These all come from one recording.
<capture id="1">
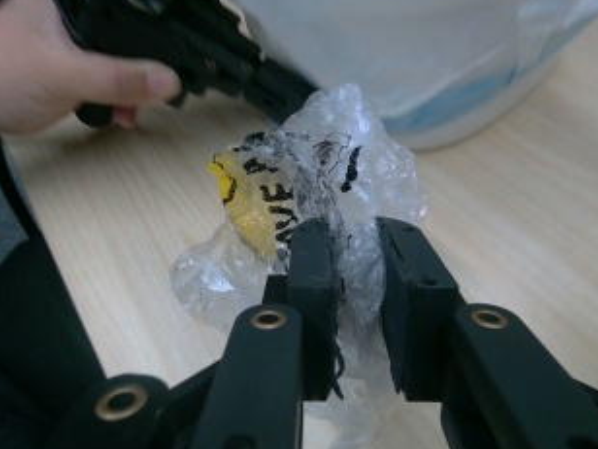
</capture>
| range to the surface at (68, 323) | 29.2 centimetres. |
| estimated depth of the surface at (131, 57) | 21.0 centimetres. |
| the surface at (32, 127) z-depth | 23.3 centimetres. |
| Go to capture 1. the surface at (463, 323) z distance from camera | 7.0 centimetres. |
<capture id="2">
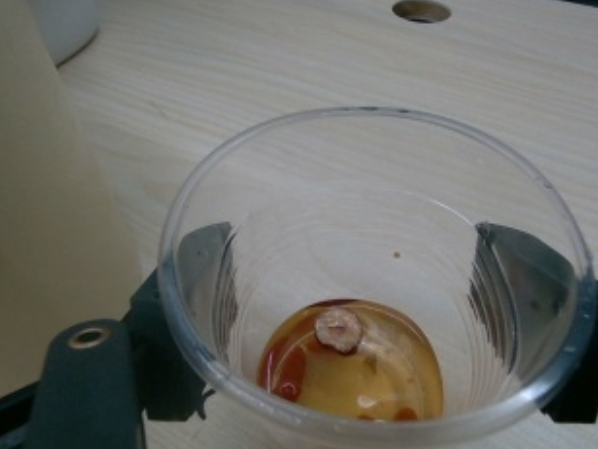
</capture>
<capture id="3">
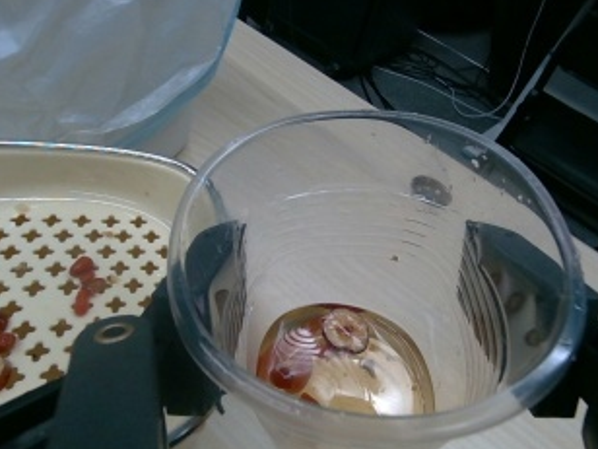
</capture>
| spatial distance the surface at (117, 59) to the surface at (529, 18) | 209.2 centimetres. |
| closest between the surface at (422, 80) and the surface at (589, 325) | The surface at (589, 325). |
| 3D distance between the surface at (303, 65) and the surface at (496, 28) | 178.0 centimetres. |
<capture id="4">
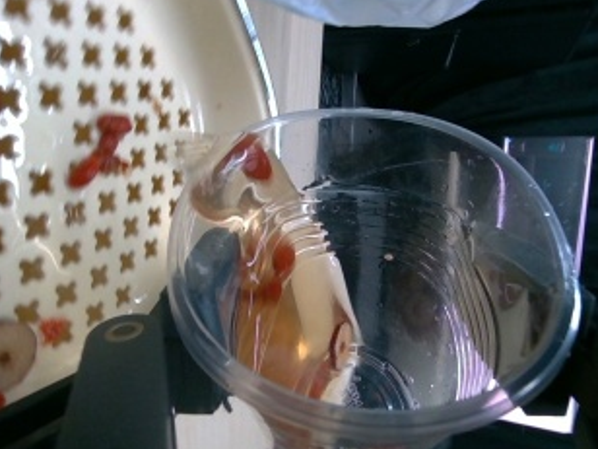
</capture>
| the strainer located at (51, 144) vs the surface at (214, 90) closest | The strainer located at (51, 144). |
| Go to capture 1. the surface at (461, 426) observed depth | 7.1 centimetres. |
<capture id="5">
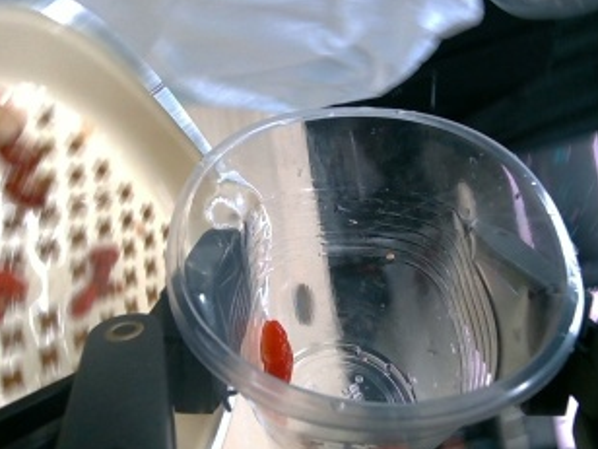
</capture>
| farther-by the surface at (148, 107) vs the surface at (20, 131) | 2.5 centimetres. |
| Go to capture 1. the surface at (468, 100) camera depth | 20.9 centimetres. |
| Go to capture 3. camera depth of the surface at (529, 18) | 181.1 centimetres. |
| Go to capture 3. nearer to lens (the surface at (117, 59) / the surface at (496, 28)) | The surface at (117, 59). |
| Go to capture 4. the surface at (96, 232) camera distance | 12.5 centimetres. |
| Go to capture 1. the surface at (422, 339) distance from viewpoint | 7.7 centimetres. |
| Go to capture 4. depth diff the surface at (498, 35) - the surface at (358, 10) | 131.3 centimetres. |
